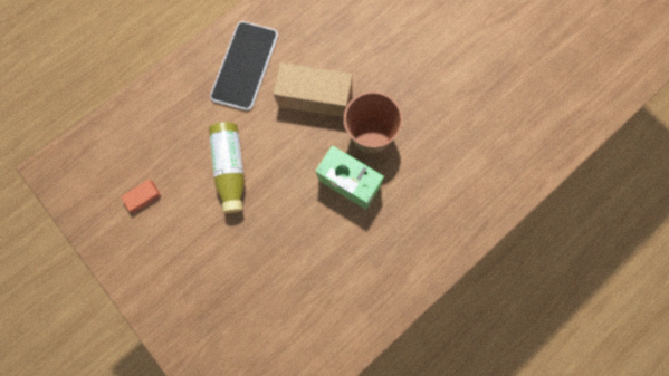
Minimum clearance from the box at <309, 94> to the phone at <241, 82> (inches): 1.4 inches
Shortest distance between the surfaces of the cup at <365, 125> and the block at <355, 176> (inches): 0.9 inches
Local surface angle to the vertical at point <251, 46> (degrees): 90°
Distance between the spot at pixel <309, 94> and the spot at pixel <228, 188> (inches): 7.6 inches
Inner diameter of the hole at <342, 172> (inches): 0.9 inches
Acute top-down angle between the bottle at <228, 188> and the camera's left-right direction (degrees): 80°
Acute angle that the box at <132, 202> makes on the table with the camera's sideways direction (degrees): 34°
